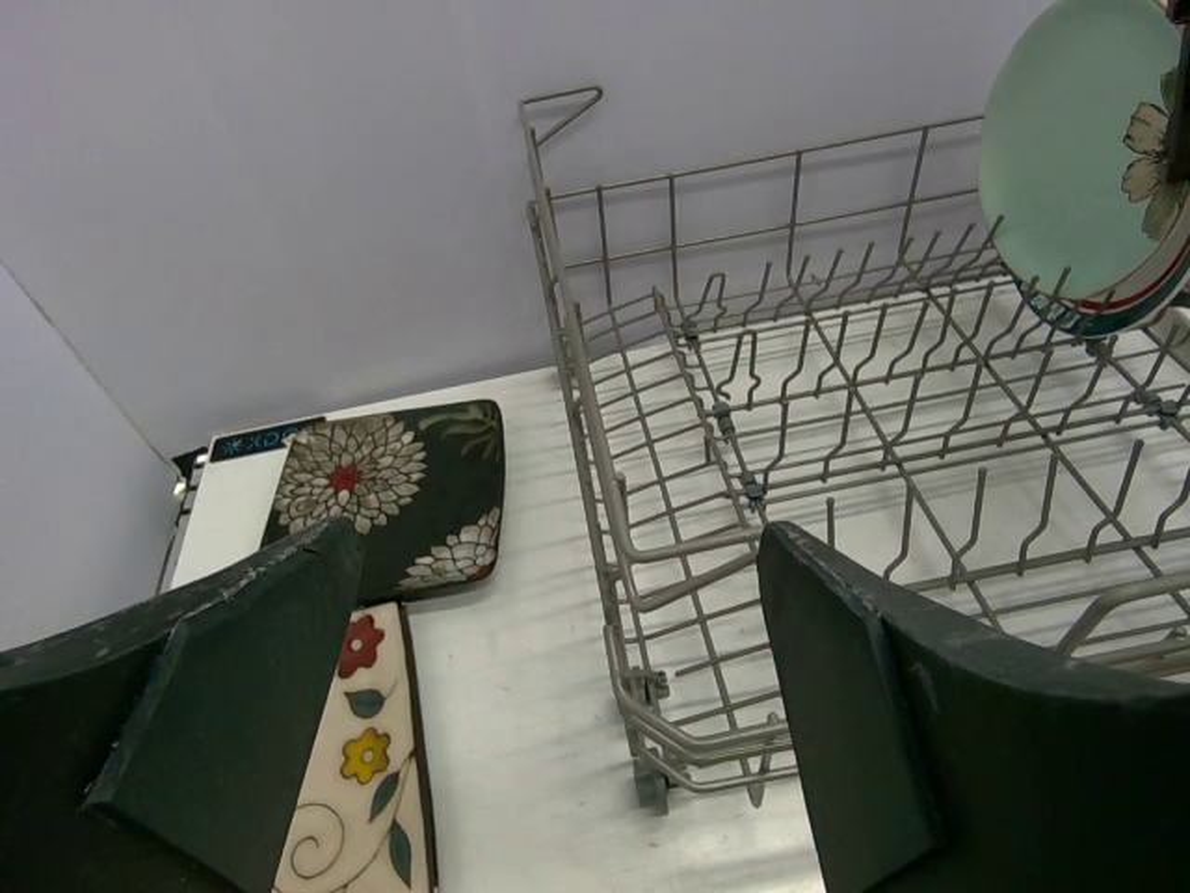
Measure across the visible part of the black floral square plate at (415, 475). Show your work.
Physical size ≈ 19.6 cm
Edge pixels: (267, 524), (503, 492)
Size in the image = √((503 - 267)² + (524 - 492)²) = 238 px
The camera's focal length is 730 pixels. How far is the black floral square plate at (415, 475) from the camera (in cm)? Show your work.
Distance = focal length × physical size / size in the image = 730 × 19.6 / 238 = 60.1 cm
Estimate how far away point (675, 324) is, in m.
0.687
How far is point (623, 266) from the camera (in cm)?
65.2
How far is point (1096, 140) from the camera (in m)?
0.479
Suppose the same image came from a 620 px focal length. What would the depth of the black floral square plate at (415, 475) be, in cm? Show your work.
Distance = focal length × physical size / size in the image = 620 × 19.6 / 238 = 51.1 cm
